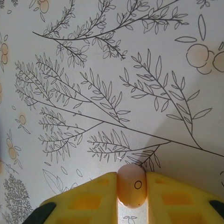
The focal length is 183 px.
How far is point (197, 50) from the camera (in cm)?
7.4
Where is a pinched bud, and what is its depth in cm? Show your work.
Pixel: (132, 184)
Opposite edges: (132, 164), (132, 208)
Size in pixels = 208 - 164 = 44 px
Physical size: about 2.1 cm
Distance = focal length * physical size / size in pixels = 183 * 2.1 / 44 = 8.7 cm
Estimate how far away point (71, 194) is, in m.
0.069
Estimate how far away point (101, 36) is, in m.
0.097
